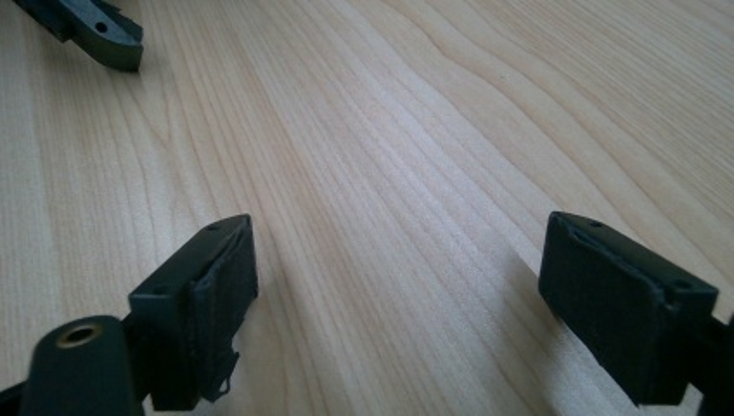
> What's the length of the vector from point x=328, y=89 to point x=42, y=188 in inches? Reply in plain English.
Around 3.8 in, point to point.
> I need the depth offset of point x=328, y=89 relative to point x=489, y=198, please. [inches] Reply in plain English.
About 0.9 in.
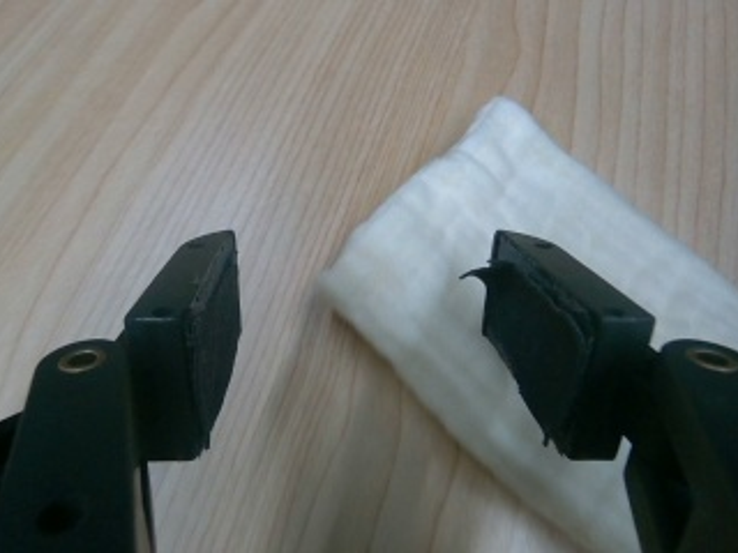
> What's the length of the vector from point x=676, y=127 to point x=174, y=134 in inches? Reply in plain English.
Around 6.2 in, point to point.
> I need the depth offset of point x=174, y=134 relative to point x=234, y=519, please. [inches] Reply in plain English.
About 1.6 in.
